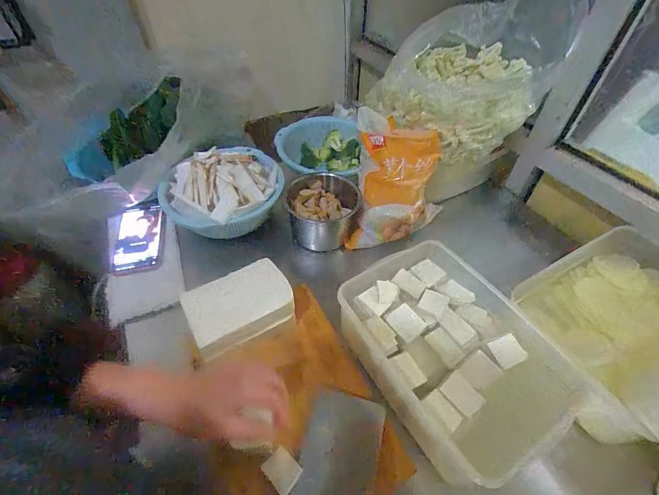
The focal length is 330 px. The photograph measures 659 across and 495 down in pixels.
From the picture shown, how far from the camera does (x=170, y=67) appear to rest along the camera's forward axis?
767mm

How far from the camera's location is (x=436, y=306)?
46.7 cm

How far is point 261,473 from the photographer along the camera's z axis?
373 millimetres

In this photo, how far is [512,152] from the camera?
0.686 meters

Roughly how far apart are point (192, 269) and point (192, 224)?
0.273 ft

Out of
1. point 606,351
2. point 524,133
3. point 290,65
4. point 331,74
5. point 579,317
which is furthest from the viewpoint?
point 331,74

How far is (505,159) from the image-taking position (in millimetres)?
697

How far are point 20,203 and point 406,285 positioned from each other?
669mm

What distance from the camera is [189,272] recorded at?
58.8cm

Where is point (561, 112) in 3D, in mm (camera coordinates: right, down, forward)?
(428, -249, 616)

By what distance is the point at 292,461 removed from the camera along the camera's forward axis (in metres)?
0.379

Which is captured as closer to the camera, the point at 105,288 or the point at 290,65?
the point at 105,288

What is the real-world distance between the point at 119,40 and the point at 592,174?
89.5cm

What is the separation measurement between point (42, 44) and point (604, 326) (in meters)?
1.093

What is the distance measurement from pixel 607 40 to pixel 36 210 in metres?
0.994

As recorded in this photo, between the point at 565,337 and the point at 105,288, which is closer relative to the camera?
the point at 565,337

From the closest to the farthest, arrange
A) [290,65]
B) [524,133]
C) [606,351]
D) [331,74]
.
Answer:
[606,351] < [524,133] < [290,65] < [331,74]

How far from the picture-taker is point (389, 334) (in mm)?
438

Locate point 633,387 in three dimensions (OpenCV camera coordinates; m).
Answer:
(0.365, 0.168, 0.400)

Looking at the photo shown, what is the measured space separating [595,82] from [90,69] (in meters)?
0.923

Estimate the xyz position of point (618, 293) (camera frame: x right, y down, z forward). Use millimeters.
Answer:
(442, 71, 510)

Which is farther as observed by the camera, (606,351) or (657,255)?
(657,255)

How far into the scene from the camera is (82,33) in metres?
0.589
